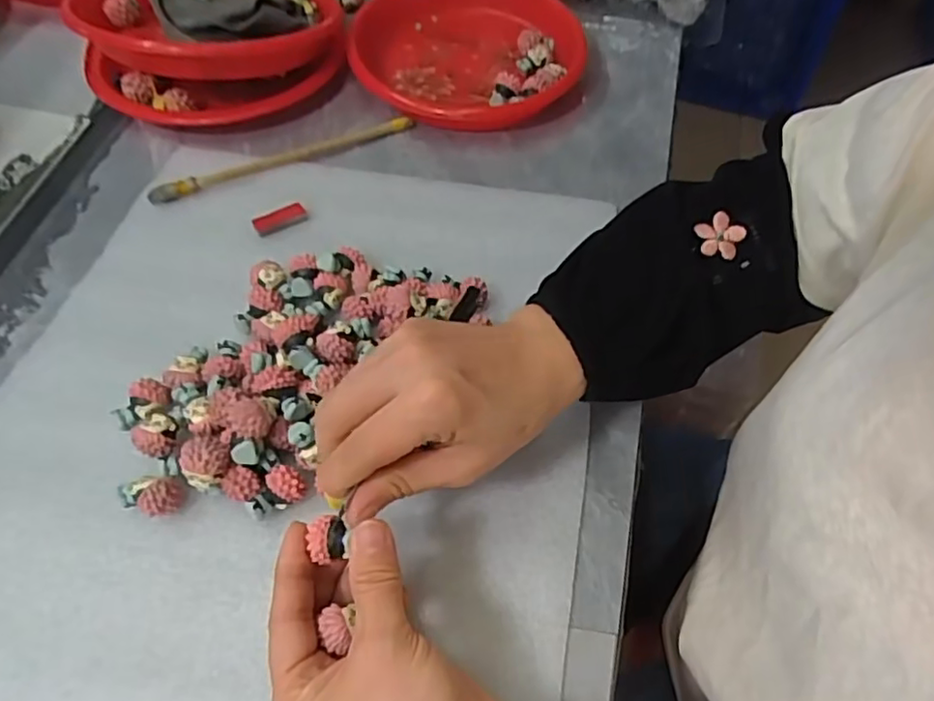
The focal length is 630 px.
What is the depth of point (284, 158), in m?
0.43
